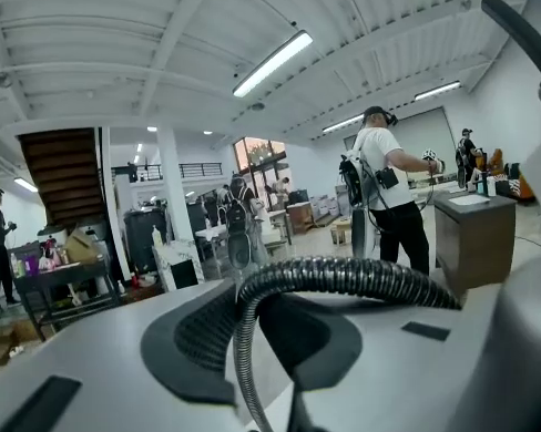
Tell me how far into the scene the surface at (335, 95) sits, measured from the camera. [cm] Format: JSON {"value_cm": 287.7}
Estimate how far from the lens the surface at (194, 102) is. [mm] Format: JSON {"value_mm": 2056}
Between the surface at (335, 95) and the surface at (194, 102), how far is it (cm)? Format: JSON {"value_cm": 274.7}
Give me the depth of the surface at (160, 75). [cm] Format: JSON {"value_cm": 117.4}
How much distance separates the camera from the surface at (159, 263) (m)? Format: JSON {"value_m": 1.614}
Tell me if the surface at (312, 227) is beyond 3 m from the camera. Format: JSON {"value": true}
